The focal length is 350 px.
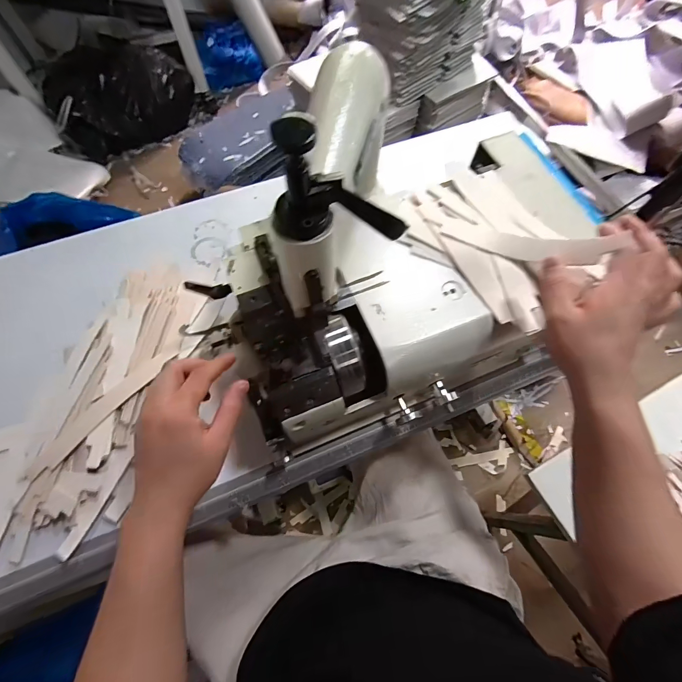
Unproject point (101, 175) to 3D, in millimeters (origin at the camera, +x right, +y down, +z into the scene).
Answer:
(-1016, -700, 1480)

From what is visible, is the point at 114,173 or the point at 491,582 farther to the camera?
the point at 114,173

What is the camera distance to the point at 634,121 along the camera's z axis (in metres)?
1.41

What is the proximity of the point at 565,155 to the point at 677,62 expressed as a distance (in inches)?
27.20

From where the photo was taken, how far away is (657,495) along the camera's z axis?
299 mm

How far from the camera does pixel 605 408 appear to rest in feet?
1.02

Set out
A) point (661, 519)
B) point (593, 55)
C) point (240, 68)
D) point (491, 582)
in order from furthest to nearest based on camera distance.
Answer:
1. point (240, 68)
2. point (593, 55)
3. point (491, 582)
4. point (661, 519)

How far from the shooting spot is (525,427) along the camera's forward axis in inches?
46.00

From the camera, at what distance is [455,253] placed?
421 millimetres

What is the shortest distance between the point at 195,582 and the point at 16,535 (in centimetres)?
24.9

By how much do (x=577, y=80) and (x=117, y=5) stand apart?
6.978ft

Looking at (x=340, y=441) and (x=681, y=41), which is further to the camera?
(x=681, y=41)

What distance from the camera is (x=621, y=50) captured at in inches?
56.72

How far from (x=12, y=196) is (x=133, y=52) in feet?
2.58

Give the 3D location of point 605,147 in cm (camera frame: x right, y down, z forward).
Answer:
(113.7, -83.2, 150.3)

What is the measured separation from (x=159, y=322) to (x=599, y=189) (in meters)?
1.71

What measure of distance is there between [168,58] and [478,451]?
206.9 cm

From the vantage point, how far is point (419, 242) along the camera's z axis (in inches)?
16.84

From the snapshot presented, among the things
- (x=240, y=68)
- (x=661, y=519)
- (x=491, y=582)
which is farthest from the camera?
(x=240, y=68)

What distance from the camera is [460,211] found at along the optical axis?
0.44 m

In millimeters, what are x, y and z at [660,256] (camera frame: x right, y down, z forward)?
(290, -76, 317)

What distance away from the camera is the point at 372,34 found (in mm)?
1004

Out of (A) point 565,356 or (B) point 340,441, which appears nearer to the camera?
(A) point 565,356
